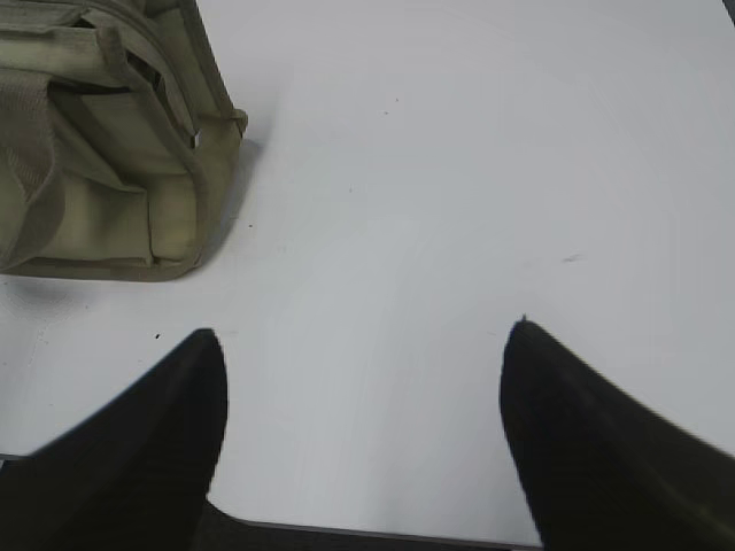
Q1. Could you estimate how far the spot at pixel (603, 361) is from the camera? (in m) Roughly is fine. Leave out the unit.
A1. 0.35

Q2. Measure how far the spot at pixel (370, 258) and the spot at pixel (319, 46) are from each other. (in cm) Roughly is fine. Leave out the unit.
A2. 25

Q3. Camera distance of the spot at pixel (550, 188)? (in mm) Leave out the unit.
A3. 427

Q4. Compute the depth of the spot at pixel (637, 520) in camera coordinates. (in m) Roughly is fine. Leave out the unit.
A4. 0.07

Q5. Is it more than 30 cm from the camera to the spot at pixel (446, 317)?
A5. yes

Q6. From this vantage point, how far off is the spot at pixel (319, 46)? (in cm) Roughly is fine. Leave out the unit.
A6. 55

